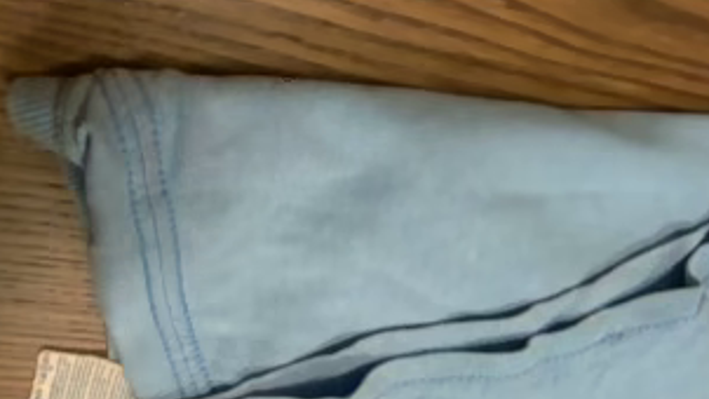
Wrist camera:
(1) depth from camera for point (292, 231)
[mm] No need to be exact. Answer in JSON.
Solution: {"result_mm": 195}
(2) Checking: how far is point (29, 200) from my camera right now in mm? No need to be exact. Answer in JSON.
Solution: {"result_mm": 179}
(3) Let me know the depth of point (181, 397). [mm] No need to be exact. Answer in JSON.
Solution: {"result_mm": 212}
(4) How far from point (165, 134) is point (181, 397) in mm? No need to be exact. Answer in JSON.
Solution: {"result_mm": 83}
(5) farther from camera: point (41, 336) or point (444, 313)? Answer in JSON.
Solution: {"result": "point (444, 313)"}
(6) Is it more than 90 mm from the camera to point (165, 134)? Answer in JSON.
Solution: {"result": true}
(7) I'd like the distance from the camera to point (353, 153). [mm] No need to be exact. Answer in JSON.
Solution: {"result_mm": 192}
